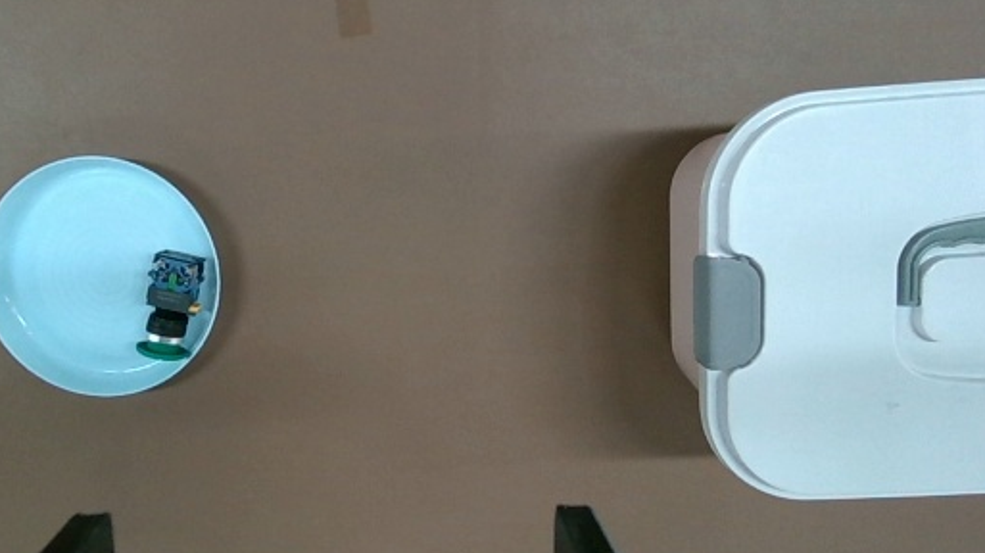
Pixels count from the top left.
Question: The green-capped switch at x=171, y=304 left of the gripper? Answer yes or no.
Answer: yes

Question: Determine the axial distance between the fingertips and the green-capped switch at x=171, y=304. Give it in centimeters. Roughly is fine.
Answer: About 39 centimeters along the axis.

